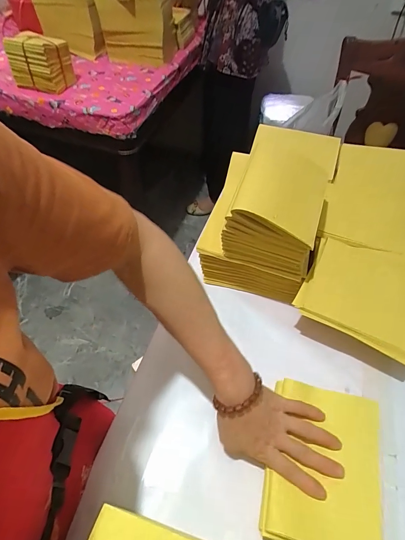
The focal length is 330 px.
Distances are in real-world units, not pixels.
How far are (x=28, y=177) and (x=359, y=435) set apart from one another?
0.424m

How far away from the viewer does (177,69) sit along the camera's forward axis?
1.268 m

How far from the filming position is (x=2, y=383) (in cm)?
18.3

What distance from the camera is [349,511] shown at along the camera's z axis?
34.2 cm

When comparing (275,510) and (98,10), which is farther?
(98,10)

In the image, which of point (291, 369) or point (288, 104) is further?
point (288, 104)

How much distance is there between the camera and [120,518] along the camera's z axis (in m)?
0.266

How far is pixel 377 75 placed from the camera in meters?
1.073

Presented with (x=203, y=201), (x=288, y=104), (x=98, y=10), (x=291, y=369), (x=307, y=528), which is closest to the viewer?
(x=307, y=528)

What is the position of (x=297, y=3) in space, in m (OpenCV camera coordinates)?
(0.461, -1.300, 1.569)

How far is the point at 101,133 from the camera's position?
1.117m

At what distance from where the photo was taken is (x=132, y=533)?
0.261 m

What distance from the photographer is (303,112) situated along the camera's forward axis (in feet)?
3.750

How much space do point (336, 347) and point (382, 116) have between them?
1.081m

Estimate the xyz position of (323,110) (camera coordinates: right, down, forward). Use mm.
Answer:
(407, -534, 1086)

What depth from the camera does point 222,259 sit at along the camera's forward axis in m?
0.496

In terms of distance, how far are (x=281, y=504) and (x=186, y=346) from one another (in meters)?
0.192

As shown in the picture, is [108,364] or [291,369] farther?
[108,364]

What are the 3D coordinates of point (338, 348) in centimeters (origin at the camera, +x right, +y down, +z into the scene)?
(19.9, 11.5, 48.1)

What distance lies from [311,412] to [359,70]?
44.30 inches

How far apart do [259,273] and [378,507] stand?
0.987 ft

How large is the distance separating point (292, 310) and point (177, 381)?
0.209 metres

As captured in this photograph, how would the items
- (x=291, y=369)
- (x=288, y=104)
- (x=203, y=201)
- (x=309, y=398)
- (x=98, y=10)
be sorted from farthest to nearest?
1. (x=203, y=201)
2. (x=288, y=104)
3. (x=98, y=10)
4. (x=291, y=369)
5. (x=309, y=398)
